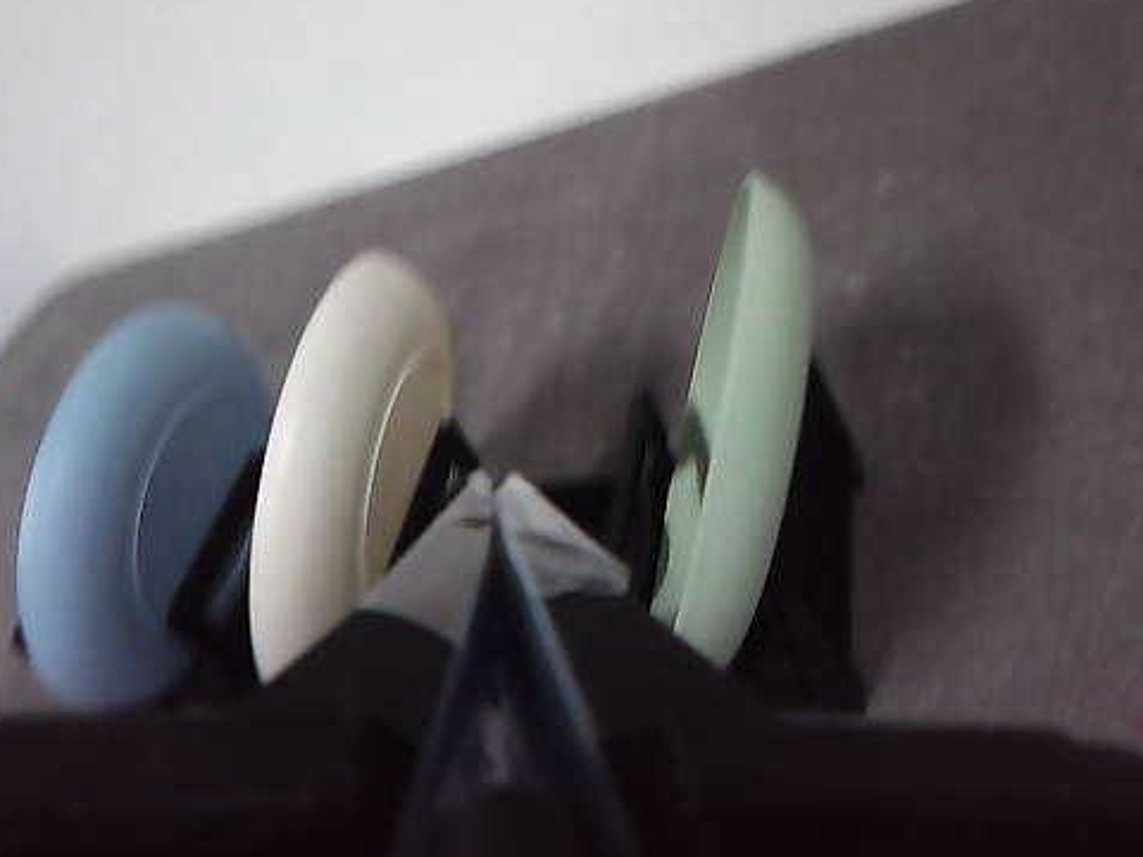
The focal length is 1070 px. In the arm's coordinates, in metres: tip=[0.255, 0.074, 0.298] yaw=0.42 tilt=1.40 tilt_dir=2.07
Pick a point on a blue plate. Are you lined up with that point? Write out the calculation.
Blue plate: pixel (139, 493)
Going straight down, the gripper lands: below the picture
Error right in the picture ≈ -0.235 m
Error up in the picture ≈ 0.254 m
Picture right, in the arm's axes = (cos(yaw), sin(yaw)) = (cos(0.42), sin(0.42)) = (0.913, 0.408)
Picture up, in the arm's axes = (-sin(yaw), cos(yaw)) = (-0.408, 0.913)
Move = error right × picture right + error up × picture up = -0.235 × (0.913, 0.408) + 0.254 × (-0.408, 0.913) = (-0.318, 0.136) m
Goal = tip + move = (0.255, 0.074) + (-0.318, 0.136) = (-0.063, 0.210) m
Distance to move = √((-0.318)² + 0.136²) = 0.346 m
Lined up (within 0.02 m)? 0.346 ≥ 0.02, so no
